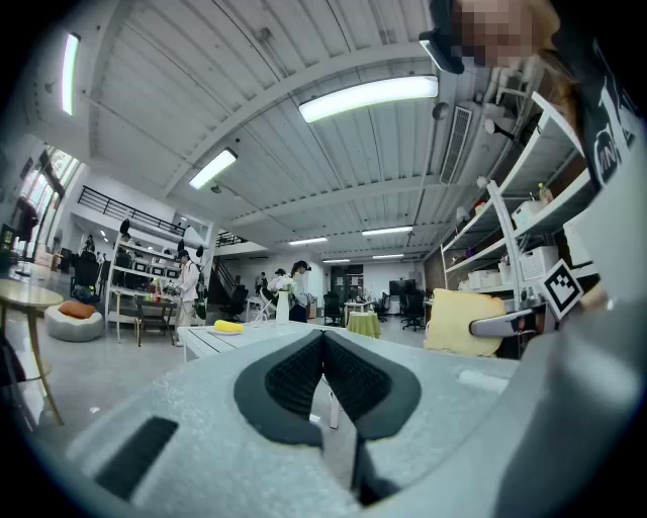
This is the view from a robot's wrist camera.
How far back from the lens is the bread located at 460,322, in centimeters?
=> 20.4 centimeters
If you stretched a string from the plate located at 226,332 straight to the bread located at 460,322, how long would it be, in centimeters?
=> 90.0 centimeters
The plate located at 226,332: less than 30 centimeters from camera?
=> No
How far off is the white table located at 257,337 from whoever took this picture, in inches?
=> 26.1 inches
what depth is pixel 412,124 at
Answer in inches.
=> 55.3 inches
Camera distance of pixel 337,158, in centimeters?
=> 210.6 centimeters
